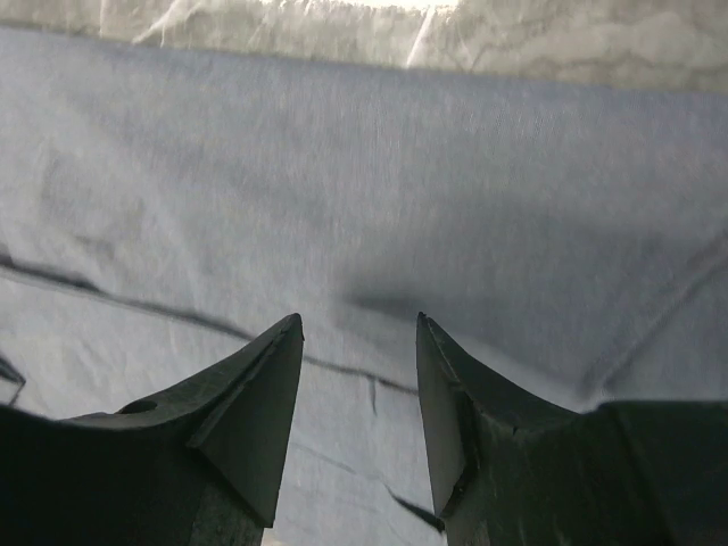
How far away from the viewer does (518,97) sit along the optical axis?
120 mm

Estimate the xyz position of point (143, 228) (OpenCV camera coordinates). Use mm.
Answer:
(-97, -18, 189)

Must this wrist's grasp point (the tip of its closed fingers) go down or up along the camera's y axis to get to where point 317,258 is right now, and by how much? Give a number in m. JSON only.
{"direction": "up", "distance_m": 0.023}

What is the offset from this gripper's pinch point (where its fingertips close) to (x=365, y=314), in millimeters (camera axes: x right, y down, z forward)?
(3, -2, 20)

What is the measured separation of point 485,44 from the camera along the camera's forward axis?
4.64 inches

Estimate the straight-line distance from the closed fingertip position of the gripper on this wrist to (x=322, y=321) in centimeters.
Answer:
3.3

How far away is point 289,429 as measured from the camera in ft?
0.42

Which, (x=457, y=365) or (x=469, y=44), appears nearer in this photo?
(x=457, y=365)

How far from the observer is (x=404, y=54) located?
0.413ft

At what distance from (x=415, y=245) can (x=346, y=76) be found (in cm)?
5.7

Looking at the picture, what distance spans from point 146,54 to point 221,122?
0.113ft

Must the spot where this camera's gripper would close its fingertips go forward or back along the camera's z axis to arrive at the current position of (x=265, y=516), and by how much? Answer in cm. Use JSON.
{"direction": "back", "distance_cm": 4.8}

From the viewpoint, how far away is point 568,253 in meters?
0.13

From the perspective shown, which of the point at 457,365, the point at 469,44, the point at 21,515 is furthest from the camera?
the point at 469,44

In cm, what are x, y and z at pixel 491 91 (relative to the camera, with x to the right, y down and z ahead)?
(3.3, -4.9, 12.2)

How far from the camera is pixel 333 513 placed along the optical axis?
0.750 ft

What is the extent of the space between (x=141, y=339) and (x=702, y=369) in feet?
0.77

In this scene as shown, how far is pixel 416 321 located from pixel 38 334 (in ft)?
0.73

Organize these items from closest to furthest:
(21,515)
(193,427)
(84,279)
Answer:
1. (21,515)
2. (193,427)
3. (84,279)

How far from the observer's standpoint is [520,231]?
0.445ft

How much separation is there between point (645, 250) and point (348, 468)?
0.509 ft

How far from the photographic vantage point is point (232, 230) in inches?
6.82

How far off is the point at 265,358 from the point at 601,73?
0.11 metres

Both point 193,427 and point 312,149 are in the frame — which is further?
point 312,149

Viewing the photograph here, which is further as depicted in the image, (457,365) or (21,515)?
(457,365)

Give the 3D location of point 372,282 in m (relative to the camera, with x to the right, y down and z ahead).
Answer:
(0.000, 0.004, 0.162)

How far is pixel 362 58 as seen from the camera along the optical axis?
0.13 m
